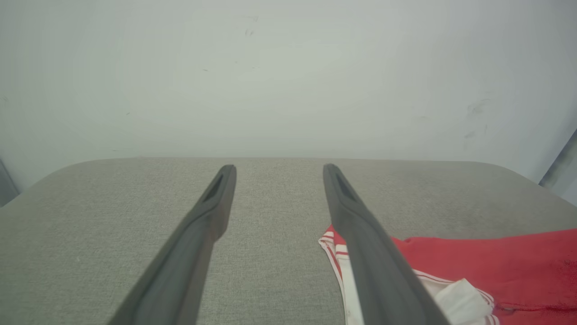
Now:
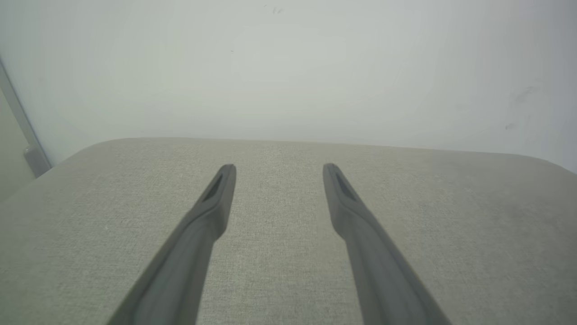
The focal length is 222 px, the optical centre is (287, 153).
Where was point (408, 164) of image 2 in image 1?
[375, 178]
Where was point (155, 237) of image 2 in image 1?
[128, 266]
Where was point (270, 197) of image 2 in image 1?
[244, 218]
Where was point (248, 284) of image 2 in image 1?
[221, 308]
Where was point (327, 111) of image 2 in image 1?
[301, 126]
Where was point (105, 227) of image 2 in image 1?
[77, 259]
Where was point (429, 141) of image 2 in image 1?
[397, 151]
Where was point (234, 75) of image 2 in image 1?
[208, 94]
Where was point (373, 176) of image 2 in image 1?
hidden
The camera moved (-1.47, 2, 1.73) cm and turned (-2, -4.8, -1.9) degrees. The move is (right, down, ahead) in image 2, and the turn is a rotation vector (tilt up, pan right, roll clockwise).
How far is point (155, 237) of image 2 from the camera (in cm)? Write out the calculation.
Match in image 1: (128, 266)
Lens distortion: small
Without the rotation = (128, 266) rotated by (2, 4.8, 1.9) degrees = (154, 246)
Parallax in y = 246 - 237 = 9 px, too small to triangulate
Depth ≈ 24.0 cm
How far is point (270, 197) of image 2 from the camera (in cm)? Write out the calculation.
Match in image 1: (244, 218)
Lens distortion: small
Without the rotation = (244, 218) rotated by (2, 4.8, 1.9) degrees = (261, 208)
Parallax in y = 208 - 197 = 11 px
Pixels from centre = 208 - 153 = 55 px
Depth = (focal length * move down - pixels from centre * move ahead) / parallax = (222 * 2 - 55 * 1.73) / 11 = (444 - 95.15) / 11 = 348.85 / 11 = 31.7 cm
